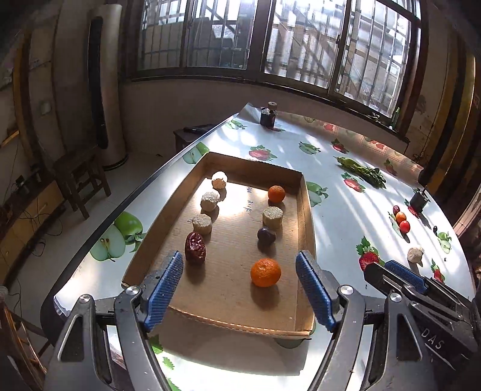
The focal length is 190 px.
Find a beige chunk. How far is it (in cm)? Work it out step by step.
Position in the image: (273, 213)
Endpoints: (262, 215), (281, 218)
Size in pixels = sqrt((281 - 262)^2 + (218 - 215)^2) = 19 px
Physical size: about 2.9 cm
Distance = focal length * physical size / size in pixels = 190 * 2.9 / 19 = 29.0 cm
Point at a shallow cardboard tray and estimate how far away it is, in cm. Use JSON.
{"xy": [216, 292], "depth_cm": 19.8}
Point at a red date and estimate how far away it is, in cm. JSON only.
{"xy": [194, 242], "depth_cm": 21.9}
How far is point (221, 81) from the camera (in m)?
1.162
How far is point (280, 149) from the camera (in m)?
0.512
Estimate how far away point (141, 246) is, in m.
0.190
